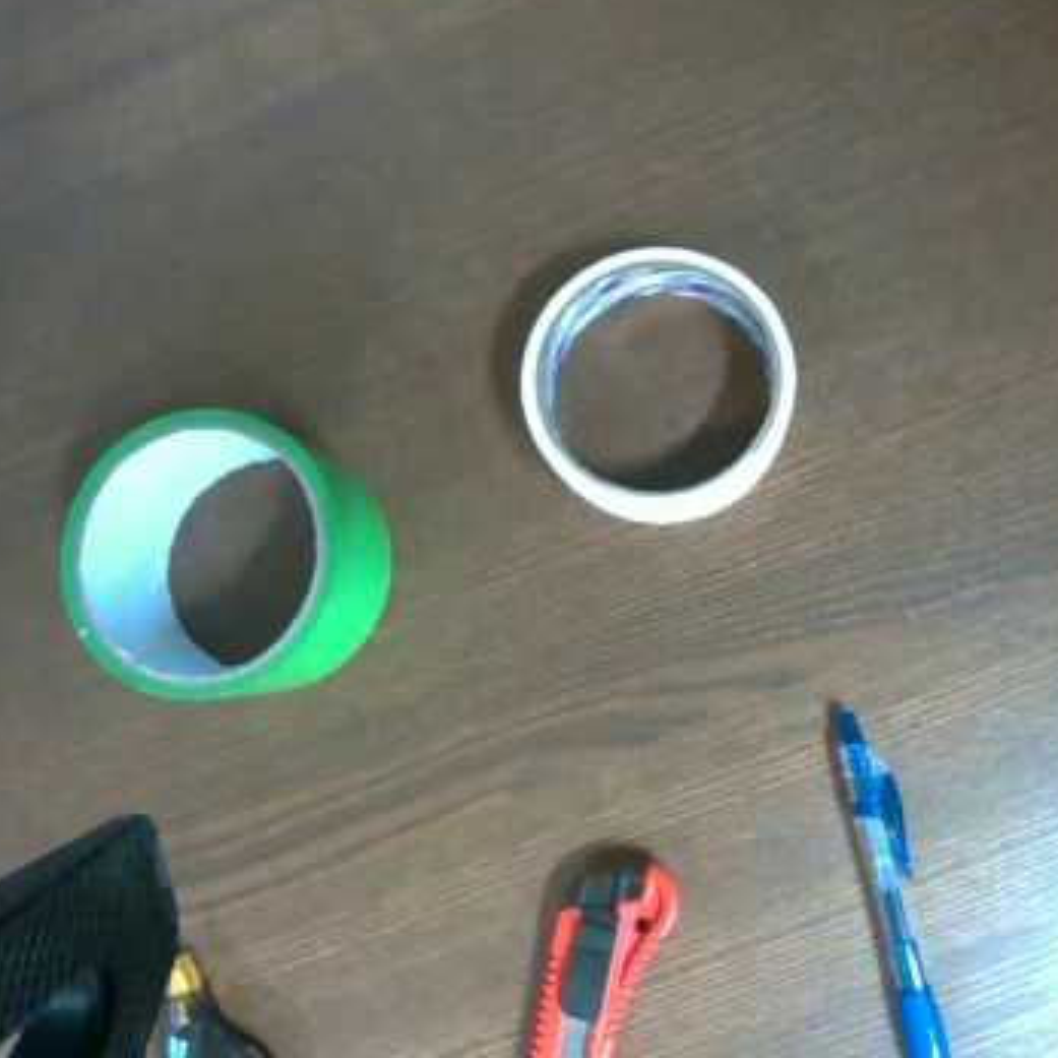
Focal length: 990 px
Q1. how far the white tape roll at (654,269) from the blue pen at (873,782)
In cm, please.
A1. roughly 18.5 centimeters

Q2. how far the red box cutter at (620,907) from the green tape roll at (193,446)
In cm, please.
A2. roughly 20.4 centimeters

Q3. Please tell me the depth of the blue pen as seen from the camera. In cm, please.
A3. About 32.0 centimeters from the camera.

